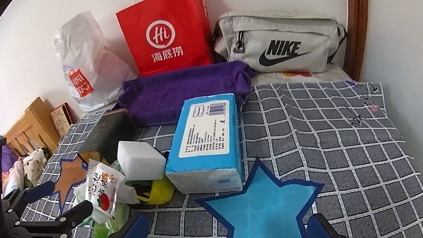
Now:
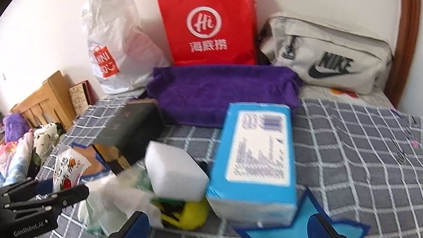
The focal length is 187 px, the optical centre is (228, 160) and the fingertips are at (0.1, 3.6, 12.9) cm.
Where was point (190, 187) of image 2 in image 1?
[152, 168]
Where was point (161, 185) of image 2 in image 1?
[129, 170]
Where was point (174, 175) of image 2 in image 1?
[137, 160]
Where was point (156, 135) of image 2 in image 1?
[130, 138]
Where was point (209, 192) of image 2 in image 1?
[167, 169]
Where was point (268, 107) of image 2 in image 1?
[215, 97]
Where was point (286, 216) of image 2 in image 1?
[233, 181]
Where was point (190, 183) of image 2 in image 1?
[151, 165]
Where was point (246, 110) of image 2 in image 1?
[197, 103]
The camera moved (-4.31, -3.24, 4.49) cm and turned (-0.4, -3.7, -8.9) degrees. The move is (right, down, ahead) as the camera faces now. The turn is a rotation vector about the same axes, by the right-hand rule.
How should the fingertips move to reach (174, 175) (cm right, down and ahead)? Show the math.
In image 1: (137, 160)
Lens distortion: too large to triangulate
Depth by eye ≈ 16.5 cm
Right of the camera ≈ -4.9 cm
Down from the camera ≈ 1.4 cm
Offset = (right, down, depth) - fingertips = (-4.9, 1.4, 16.5) - (0.1, 3.6, 12.9) = (-5.0, -2.2, 3.6) cm
Between the fingers? no
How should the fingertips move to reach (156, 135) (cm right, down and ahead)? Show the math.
In image 1: (130, 138)
Lens distortion: too large to triangulate
Depth by eye ≈ 31.9 cm
Right of the camera ≈ -12.9 cm
Down from the camera ≈ -4.4 cm
Offset = (right, down, depth) - fingertips = (-12.9, -4.4, 31.9) - (0.1, 3.6, 12.9) = (-13.0, -8.0, 19.0) cm
Between the fingers? no
